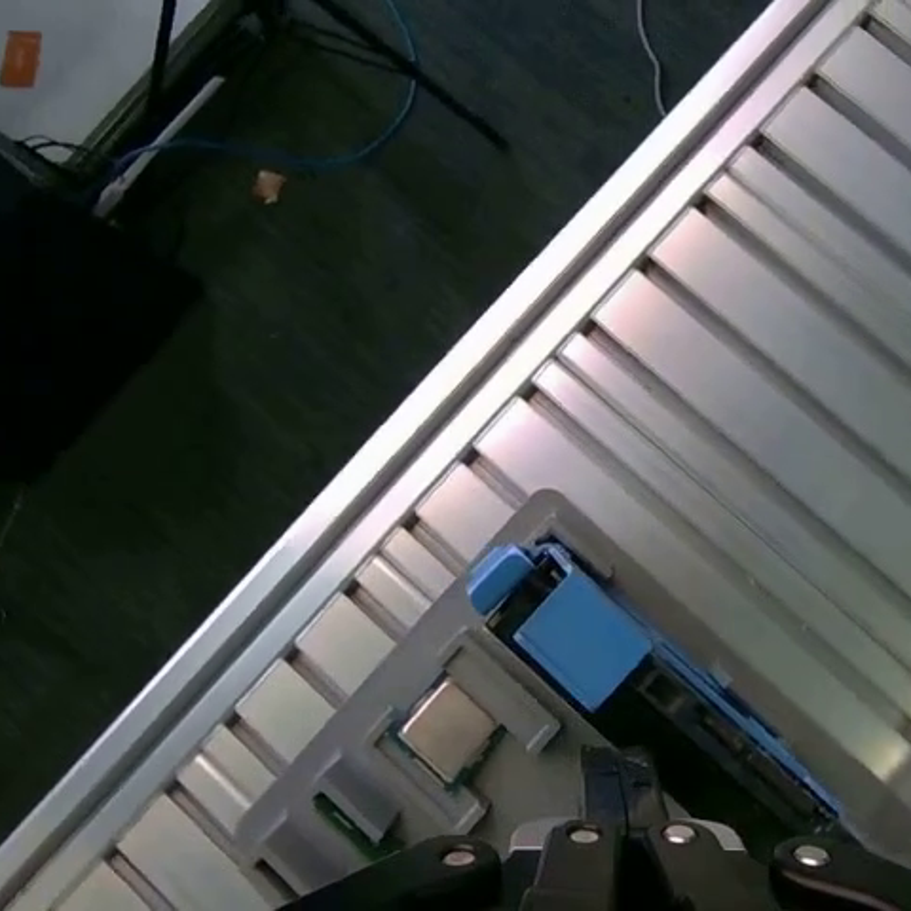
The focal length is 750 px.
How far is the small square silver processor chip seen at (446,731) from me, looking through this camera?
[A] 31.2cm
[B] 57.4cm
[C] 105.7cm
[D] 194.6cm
A

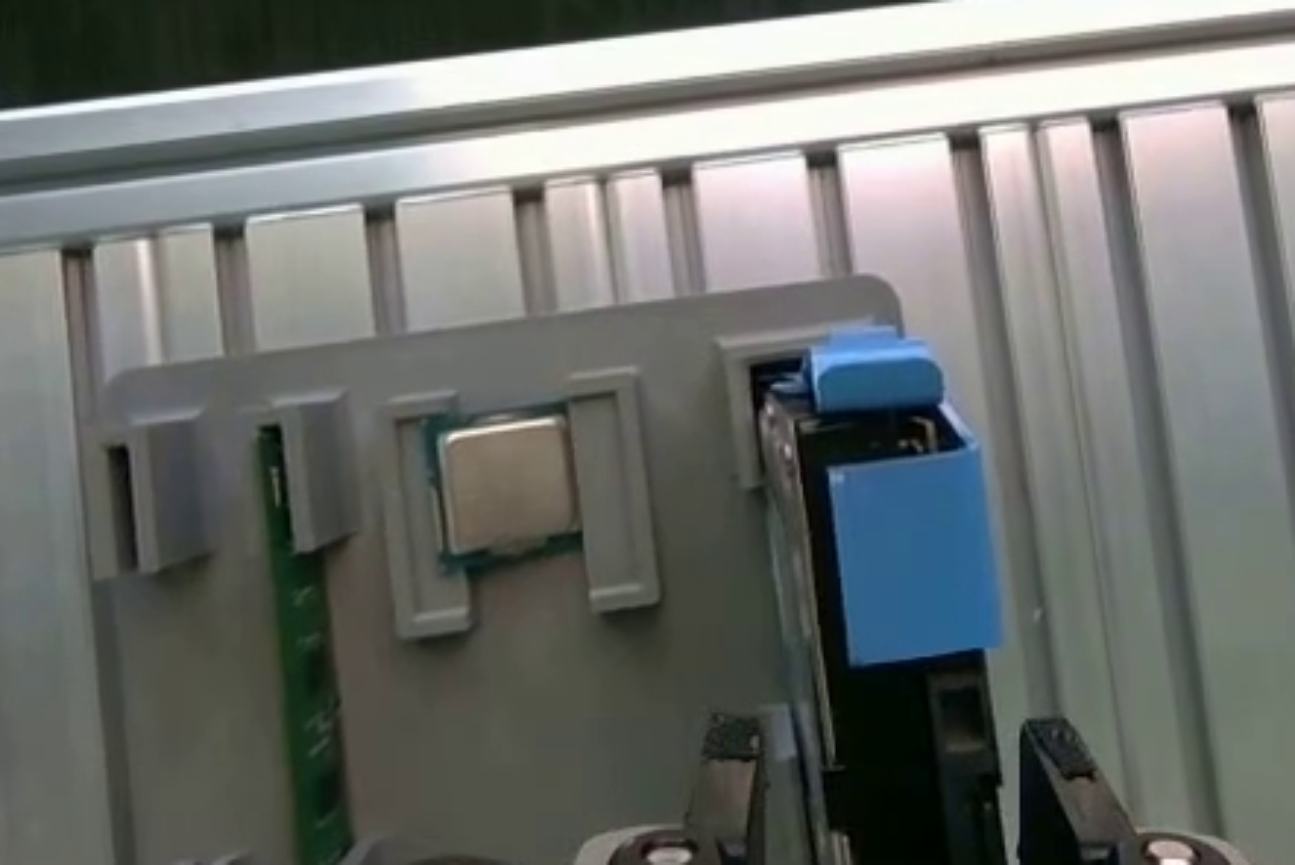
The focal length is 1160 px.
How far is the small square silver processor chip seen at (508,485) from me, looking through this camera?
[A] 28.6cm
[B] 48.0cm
A

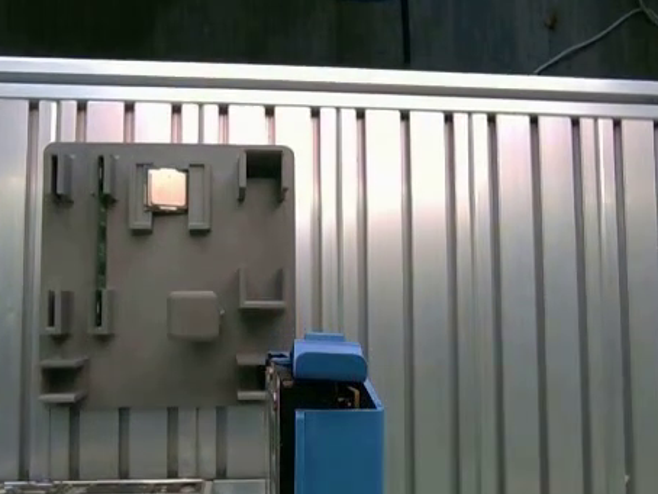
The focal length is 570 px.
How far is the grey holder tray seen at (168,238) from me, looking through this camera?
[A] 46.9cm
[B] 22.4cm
A

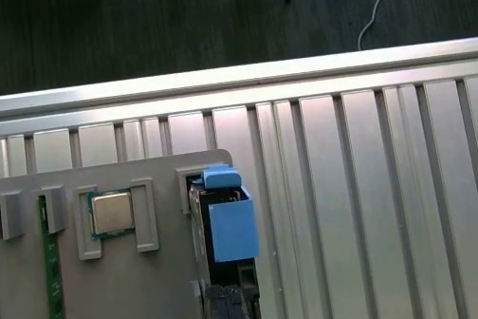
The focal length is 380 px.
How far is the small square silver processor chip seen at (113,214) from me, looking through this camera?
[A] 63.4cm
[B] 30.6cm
B

